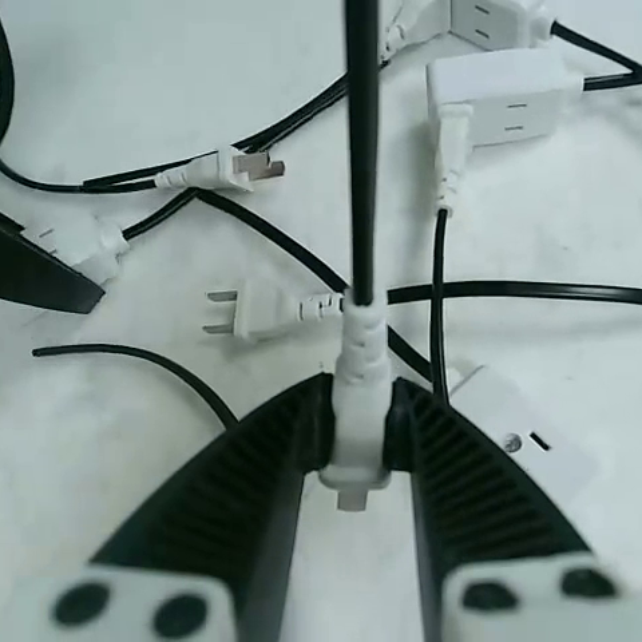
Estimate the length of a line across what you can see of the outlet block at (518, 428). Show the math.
Real size ~ 4.5 cm
Endpoints: (464, 378), (581, 487)
Size in pixels = sqrt((581 - 464)**2 + (487 - 378)**2) = 160 px
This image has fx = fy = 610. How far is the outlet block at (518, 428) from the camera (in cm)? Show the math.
Distance from the camera = focal length * real size / size in pixels = 610 * 4.5 / 160 = 17.2 cm
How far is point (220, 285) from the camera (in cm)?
24.1
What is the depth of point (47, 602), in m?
0.071
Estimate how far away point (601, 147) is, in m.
0.230
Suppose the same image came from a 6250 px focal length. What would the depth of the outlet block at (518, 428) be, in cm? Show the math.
Distance from the camera = focal length * real size / size in pixels = 6250 * 4.5 / 160 = 175.8 cm
